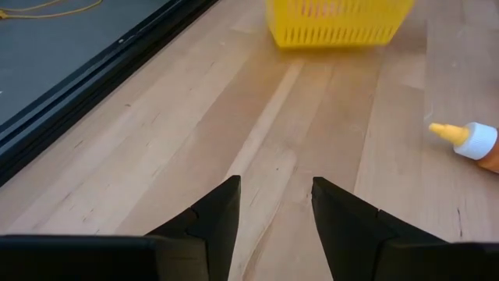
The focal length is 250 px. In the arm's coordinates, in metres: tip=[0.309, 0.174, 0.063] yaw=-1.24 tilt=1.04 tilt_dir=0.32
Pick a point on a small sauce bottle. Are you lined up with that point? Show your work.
Small sauce bottle: at (472, 142)
Going straight down, the gripper lands at: (265, 242)
Gap right in the image ≈ 0.159 m
Gap up in the image ≈ 0.068 m
Image right, in the arm's axes = (cos(yaw), sin(yaw)) = (cos(-1.24), sin(-1.24)) = (0.325, -0.946)
Image up, in the arm's axes = (-sin(yaw), cos(yaw)) = (0.946, 0.325)
Move = gap right * image right + gap up * image up = 0.159 * (0.325, -0.946) + 0.068 * (0.946, 0.325) = (0.116, -0.128) m
Goal = tip + move = (0.309, 0.174) + (0.116, -0.128) = (0.425, 0.046) m
Length of the move = sqrt(0.116^2 + (-0.128)^2) = 0.173 m
Lined up (within 0.02 m)? 0.173 >= 0.02, so no
